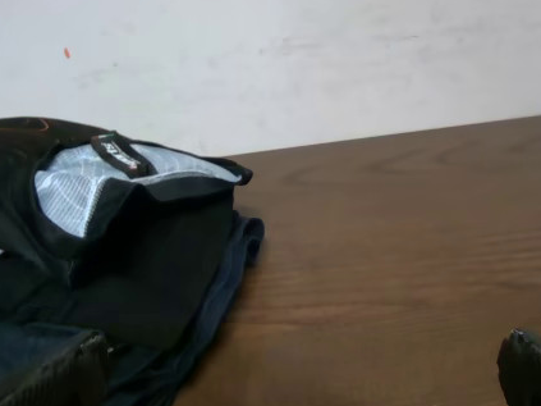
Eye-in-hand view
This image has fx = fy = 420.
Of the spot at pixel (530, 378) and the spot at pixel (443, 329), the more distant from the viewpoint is the spot at pixel (443, 329).
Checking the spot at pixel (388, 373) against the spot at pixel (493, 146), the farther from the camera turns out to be the spot at pixel (493, 146).
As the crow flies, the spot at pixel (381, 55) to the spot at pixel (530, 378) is 54.6cm.
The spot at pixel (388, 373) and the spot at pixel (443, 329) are 5.9cm apart.
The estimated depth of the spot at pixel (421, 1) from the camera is 53.1cm.
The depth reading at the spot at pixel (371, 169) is 52.9cm.
